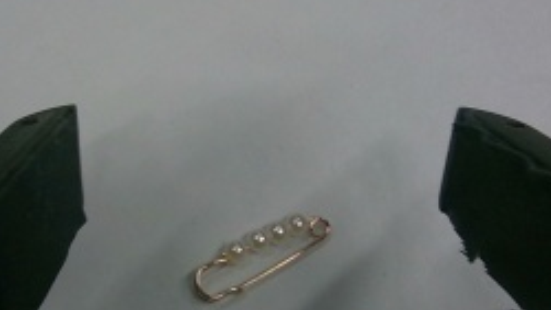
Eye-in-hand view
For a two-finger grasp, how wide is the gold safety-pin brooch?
1.1 cm
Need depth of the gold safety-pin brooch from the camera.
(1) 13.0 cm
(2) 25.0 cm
1
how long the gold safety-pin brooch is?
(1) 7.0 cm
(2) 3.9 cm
2
